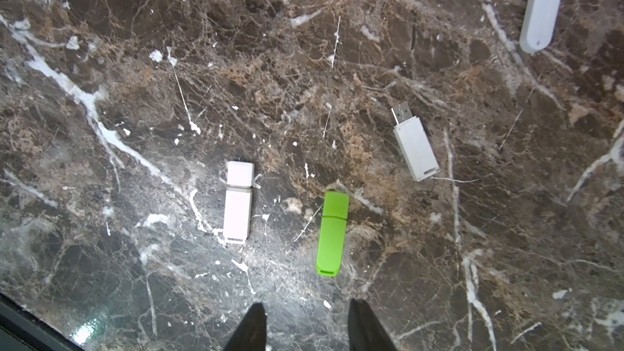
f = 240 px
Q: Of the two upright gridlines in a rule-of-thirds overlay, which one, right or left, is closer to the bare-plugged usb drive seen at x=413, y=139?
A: Right.
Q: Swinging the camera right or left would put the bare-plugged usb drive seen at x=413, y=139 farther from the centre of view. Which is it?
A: Left.
